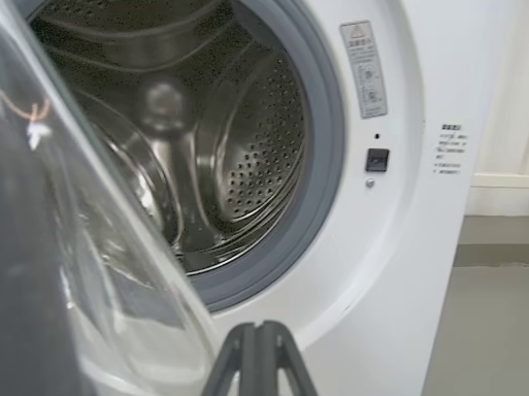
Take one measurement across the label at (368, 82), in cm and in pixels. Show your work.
True size: about 8.0 cm
Edges: (354, 22), (377, 116)
Size in the image = sqrt((377 - 354)^2 + (116 - 22)^2) = 97 px
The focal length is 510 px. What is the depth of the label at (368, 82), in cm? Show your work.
Distance from the camera = focal length * true size / size in the image = 510 * 8.0 / 97 = 42.1 cm
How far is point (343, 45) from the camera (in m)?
0.419
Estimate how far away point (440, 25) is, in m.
0.411
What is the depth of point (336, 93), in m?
0.435
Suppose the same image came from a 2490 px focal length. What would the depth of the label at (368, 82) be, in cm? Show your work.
Distance from the camera = focal length * true size / size in the image = 2490 * 8.0 / 97 = 205.4 cm
